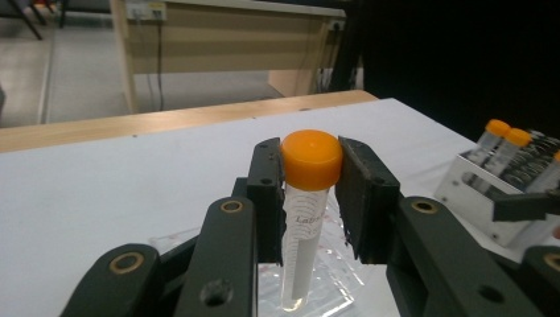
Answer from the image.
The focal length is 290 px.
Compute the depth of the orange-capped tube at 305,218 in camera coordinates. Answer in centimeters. Approximately 9.9 cm
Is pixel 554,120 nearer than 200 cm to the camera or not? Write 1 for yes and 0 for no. 1
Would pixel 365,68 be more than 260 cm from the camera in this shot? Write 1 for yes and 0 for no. 0
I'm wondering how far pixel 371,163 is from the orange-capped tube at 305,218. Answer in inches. Approximately 1.2 in
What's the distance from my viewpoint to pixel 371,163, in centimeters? Approximately 8.3 cm
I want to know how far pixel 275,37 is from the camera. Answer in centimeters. Approximately 169.4 cm
